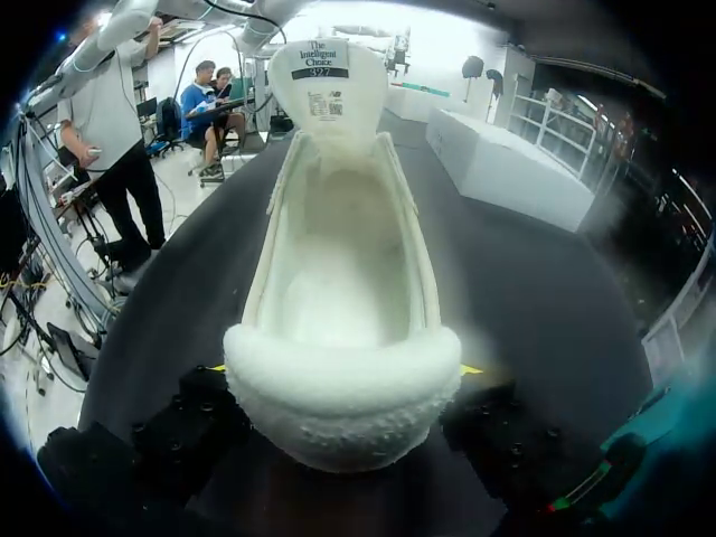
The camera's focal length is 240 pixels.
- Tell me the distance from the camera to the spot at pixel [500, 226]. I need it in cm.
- About 27.7 cm.
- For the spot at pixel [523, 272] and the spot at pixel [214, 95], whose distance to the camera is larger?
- The spot at pixel [214, 95].
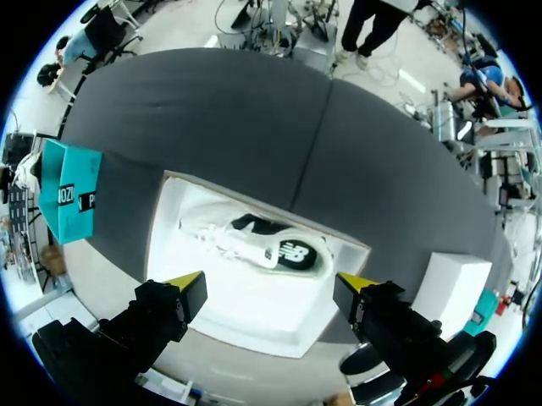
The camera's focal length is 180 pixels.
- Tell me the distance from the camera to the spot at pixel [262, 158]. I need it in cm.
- About 35.7 cm.
